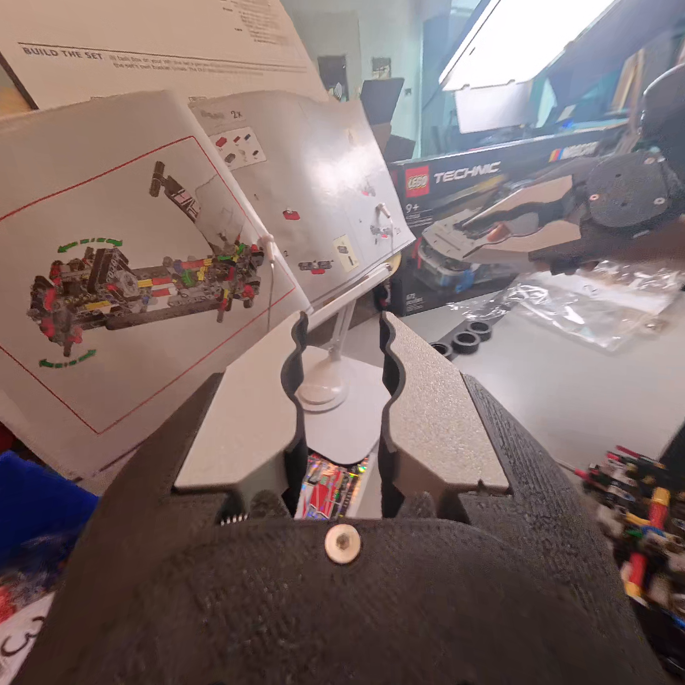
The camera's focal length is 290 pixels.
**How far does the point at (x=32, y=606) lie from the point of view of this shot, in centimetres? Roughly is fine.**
Roughly 19 centimetres.

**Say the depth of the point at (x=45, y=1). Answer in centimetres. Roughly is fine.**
Roughly 19 centimetres.

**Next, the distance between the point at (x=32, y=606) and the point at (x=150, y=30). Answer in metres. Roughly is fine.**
Roughly 0.42 metres.

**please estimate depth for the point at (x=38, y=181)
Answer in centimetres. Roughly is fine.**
Roughly 17 centimetres.

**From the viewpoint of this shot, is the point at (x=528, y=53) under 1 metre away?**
Yes.

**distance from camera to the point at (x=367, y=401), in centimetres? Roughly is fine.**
Roughly 41 centimetres.

